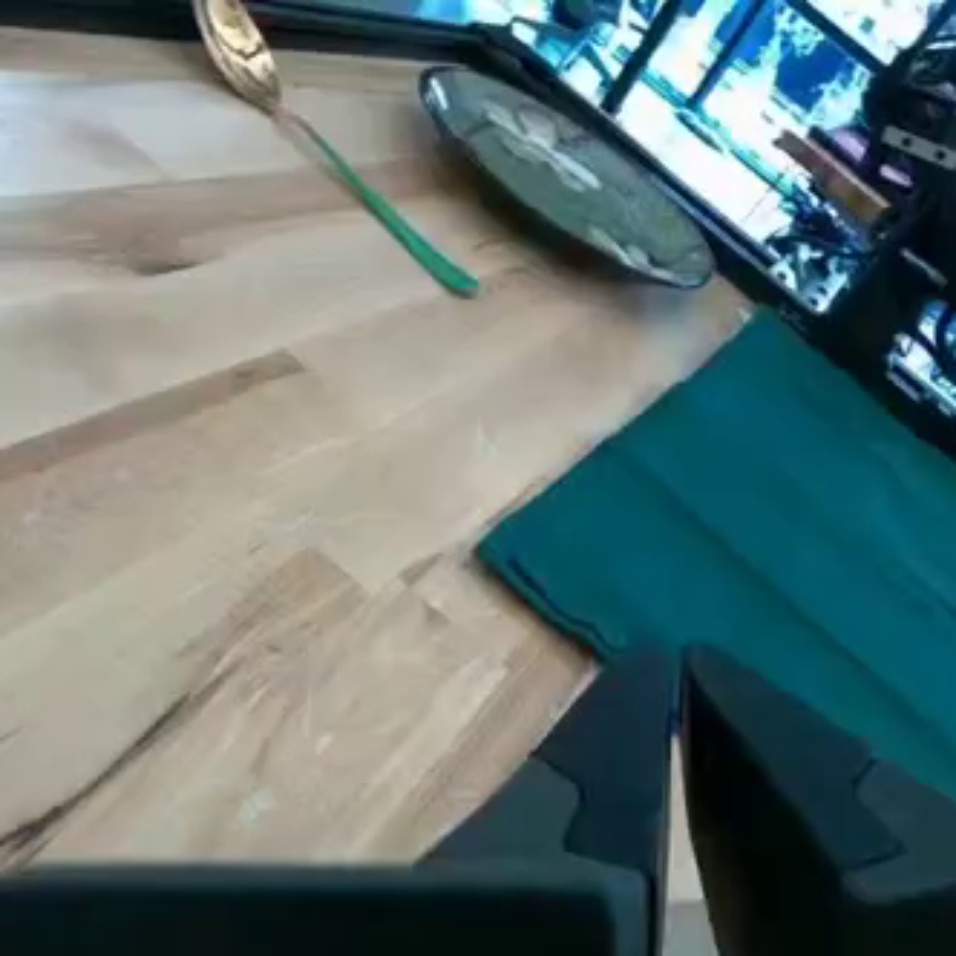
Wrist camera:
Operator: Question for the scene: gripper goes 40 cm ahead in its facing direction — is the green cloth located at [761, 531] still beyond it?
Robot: No
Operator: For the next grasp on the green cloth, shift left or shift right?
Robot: Right
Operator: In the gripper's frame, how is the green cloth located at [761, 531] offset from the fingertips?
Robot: 6.6 cm right, 9.7 cm down, 32.2 cm forward
